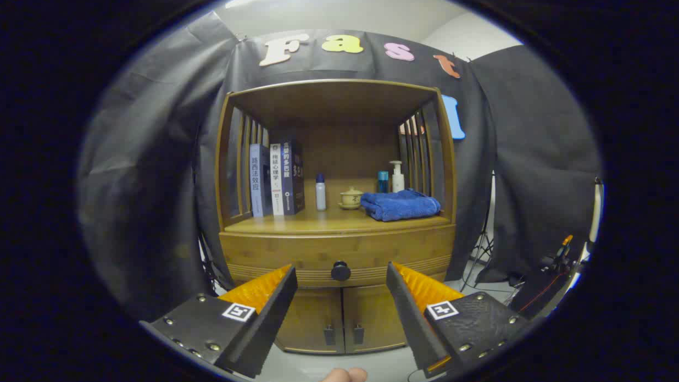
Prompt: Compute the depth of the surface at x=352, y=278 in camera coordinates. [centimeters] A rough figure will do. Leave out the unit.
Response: 35

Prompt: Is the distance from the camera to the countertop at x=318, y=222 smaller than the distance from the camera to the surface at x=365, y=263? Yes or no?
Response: no

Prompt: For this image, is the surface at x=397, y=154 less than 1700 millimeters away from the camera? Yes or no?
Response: yes

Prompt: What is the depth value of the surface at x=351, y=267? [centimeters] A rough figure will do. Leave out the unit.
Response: 35

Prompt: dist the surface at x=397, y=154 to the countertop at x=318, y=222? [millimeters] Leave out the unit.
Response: 494

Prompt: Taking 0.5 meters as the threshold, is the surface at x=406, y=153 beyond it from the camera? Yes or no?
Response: yes

